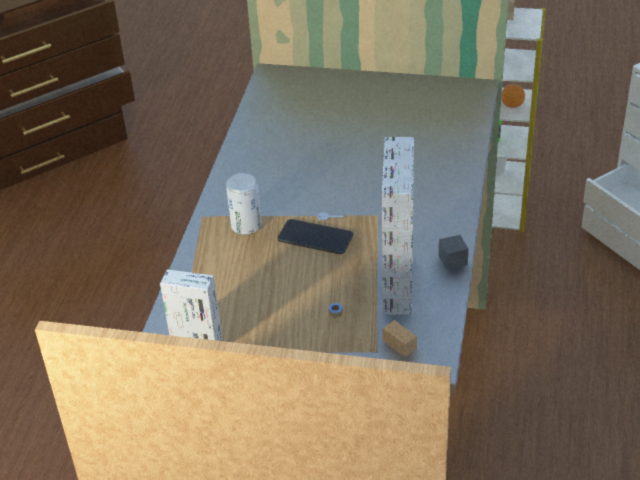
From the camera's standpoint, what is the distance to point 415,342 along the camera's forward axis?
2.190 m

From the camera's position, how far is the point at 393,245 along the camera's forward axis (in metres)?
2.159

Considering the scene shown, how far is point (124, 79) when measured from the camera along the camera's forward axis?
3790 millimetres

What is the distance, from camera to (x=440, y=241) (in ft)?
7.765

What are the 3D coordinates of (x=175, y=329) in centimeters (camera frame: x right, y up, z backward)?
(-27.5, -17.0, -219.6)

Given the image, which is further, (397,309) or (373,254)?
(373,254)

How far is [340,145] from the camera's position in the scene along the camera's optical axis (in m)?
2.709

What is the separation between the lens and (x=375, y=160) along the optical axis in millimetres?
2659

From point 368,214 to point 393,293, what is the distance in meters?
0.319

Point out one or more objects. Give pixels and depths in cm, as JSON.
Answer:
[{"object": "phone", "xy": [315, 236], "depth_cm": 245.2}]

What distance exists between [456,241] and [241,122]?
700mm

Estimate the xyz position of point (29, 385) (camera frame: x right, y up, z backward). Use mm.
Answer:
(-820, -411, -3261)

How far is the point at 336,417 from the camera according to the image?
178.8 centimetres

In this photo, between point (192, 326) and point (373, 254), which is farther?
point (373, 254)

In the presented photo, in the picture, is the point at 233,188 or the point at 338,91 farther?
the point at 338,91

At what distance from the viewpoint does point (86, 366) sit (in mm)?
1823

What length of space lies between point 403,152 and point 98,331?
701mm

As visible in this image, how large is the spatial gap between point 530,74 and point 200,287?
5.191 ft
